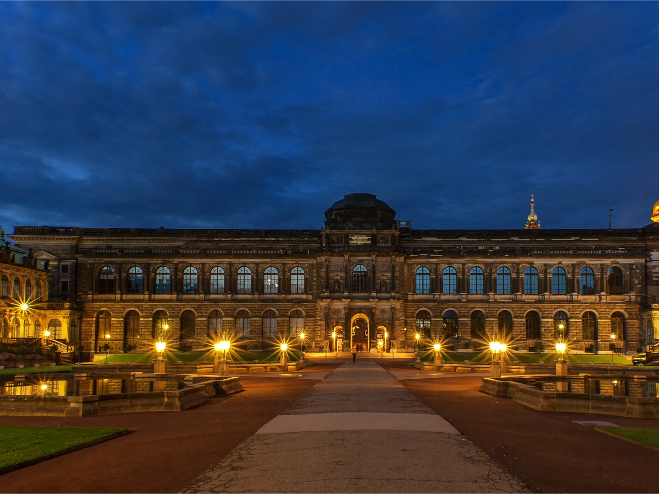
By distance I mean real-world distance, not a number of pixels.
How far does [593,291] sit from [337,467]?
7074 cm

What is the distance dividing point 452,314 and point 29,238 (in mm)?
56199

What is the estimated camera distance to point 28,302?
7109 cm

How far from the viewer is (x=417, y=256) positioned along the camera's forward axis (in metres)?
77.6

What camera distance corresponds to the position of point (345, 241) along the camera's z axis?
76815 millimetres

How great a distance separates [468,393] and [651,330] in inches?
2136

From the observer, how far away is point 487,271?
76.9 meters

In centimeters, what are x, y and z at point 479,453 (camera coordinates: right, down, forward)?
(368, 506, 1458)

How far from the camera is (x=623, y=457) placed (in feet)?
46.2

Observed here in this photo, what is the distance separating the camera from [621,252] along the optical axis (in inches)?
2933

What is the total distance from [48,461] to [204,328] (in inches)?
2546

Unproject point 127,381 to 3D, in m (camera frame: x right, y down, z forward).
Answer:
(-11.82, 7.89, 36.09)

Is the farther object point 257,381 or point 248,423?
point 257,381

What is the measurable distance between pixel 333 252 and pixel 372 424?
58363 mm

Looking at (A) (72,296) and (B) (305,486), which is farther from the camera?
(A) (72,296)

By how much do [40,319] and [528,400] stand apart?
65.9 m

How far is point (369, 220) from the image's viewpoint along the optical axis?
78.7 metres

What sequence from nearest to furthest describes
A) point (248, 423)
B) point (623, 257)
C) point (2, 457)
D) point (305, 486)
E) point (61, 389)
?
point (305, 486) → point (2, 457) → point (248, 423) → point (61, 389) → point (623, 257)

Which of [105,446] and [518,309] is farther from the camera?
[518,309]

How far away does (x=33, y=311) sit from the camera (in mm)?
72025

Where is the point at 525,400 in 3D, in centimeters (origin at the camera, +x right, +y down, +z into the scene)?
(786, 616, 2377)

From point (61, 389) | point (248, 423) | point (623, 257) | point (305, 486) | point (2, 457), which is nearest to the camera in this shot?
point (305, 486)

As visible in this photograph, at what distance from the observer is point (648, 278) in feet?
245
